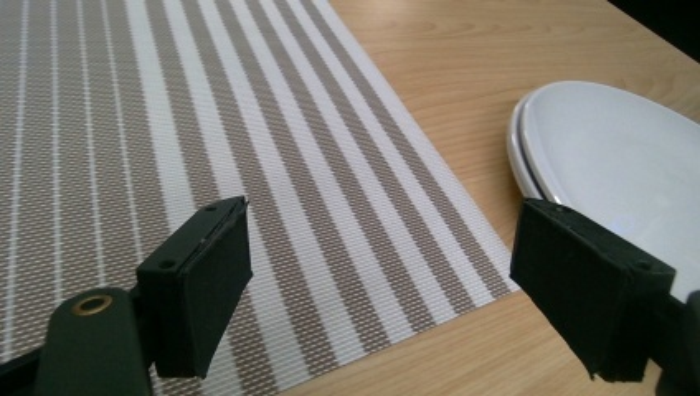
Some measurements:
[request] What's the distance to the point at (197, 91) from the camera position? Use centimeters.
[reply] Roughly 19.7 centimeters
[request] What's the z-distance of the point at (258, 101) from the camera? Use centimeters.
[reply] Roughly 20.4 centimeters
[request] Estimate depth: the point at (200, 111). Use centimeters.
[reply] Roughly 18.8 centimeters
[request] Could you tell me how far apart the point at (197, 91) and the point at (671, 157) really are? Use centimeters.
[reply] Roughly 31.7 centimeters
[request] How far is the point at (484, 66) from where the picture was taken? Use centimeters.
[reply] Roughly 30.3 centimeters
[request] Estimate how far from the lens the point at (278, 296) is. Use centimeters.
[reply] Roughly 14.0 centimeters
